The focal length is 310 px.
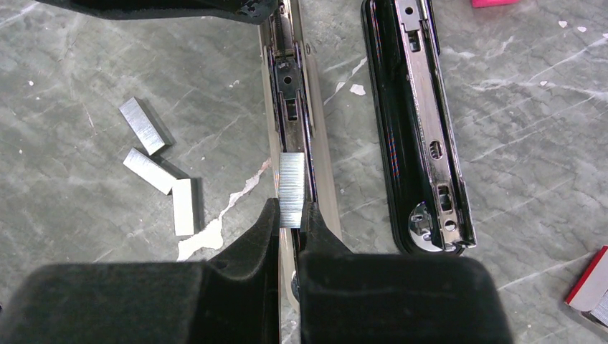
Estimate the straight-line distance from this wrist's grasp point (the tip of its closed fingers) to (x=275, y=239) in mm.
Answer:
51

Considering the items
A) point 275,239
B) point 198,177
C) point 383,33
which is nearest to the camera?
point 275,239

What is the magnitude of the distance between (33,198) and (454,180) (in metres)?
0.252

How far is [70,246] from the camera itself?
0.640 ft

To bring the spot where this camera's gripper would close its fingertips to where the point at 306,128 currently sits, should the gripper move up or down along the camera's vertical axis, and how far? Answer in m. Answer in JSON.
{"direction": "up", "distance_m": 0.040}

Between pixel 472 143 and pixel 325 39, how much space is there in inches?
4.16

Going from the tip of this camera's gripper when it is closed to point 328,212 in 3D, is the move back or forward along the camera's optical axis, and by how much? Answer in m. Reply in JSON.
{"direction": "forward", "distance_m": 0.024}

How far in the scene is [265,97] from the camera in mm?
184

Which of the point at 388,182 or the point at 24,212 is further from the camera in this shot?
the point at 24,212

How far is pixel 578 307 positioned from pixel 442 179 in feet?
0.341

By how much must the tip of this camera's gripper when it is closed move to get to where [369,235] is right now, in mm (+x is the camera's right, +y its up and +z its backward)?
(41, -19, -32)

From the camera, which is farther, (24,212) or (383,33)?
(24,212)

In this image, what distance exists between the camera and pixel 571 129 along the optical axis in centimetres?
17.4

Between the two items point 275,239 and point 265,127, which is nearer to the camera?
point 275,239

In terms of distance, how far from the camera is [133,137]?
0.193m

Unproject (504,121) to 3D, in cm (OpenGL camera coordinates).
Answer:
(11.2, 2.8, -17.7)

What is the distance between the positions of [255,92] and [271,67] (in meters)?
0.030

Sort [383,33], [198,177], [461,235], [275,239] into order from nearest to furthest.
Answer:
[275,239]
[461,235]
[383,33]
[198,177]

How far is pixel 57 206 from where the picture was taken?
19.6 cm

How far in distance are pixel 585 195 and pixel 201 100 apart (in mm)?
229

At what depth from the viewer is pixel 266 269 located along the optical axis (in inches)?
2.74

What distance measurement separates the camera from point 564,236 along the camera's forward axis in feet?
0.570

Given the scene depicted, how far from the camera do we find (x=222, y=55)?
0.622 feet

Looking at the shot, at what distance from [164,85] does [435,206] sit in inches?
6.75

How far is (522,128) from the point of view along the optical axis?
17.6 cm

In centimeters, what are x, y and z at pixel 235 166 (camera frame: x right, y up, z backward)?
(-4.5, 0.2, -18.8)

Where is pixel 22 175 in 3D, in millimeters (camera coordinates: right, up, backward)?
(-185, -3, -198)
